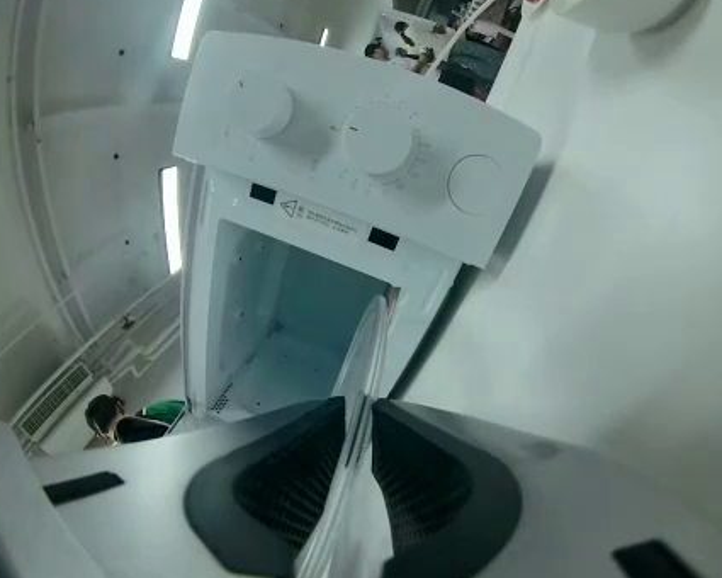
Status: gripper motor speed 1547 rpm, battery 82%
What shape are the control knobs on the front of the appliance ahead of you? Round
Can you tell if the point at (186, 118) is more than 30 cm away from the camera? Nope
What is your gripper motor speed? Your status message gives a gripper motor speed of 1547 rpm.
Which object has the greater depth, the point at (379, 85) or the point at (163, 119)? The point at (163, 119)
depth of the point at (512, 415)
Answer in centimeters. 11.1 cm
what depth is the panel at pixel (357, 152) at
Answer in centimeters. 12.5 cm
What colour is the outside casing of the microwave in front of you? White
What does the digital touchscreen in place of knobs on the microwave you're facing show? The microwave has round knobs on its control panel, not a digital touchscreen.
